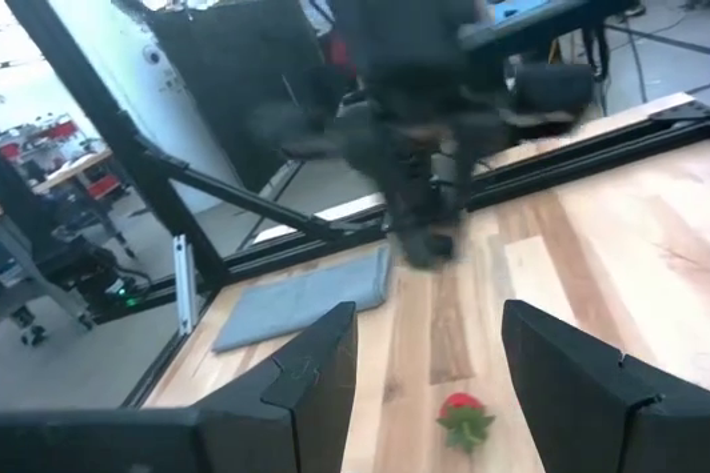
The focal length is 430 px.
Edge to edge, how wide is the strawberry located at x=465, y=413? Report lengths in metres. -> Around 0.035 m across.
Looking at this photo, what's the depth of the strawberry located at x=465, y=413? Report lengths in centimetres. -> Roughly 30.2 cm from the viewpoint.
